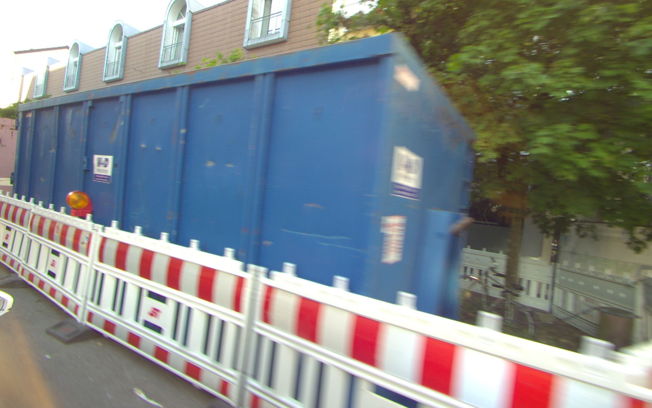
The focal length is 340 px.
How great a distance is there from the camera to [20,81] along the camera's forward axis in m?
34.9

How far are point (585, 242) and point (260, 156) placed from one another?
256 inches

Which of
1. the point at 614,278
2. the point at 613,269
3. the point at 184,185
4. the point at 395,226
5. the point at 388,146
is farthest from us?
the point at 613,269

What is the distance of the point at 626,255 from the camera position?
5.21 meters

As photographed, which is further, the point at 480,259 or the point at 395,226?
the point at 480,259

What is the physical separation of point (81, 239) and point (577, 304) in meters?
7.39

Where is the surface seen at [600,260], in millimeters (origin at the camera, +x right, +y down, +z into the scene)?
(4650, 783, 5716)

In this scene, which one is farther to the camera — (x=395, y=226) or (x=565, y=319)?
(x=565, y=319)

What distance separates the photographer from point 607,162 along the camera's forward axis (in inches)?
132

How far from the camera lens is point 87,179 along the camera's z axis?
4.04 metres

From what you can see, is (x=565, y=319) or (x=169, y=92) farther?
(x=565, y=319)

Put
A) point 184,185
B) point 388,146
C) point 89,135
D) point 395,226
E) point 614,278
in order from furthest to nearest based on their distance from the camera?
point 614,278 → point 89,135 → point 184,185 → point 395,226 → point 388,146

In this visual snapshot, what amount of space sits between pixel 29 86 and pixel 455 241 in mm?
45164

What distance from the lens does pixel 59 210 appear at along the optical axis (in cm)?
411

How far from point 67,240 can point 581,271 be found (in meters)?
7.54

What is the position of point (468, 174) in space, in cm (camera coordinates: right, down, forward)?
(167, -44, 395)

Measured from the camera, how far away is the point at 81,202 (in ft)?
12.9

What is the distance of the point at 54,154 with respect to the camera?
4620 mm

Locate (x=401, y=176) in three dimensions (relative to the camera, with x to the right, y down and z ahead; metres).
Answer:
(0.48, -0.23, 2.15)

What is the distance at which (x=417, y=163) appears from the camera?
237cm

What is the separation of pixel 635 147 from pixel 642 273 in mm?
2373

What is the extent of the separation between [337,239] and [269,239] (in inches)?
21.6

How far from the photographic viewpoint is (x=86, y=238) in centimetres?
344
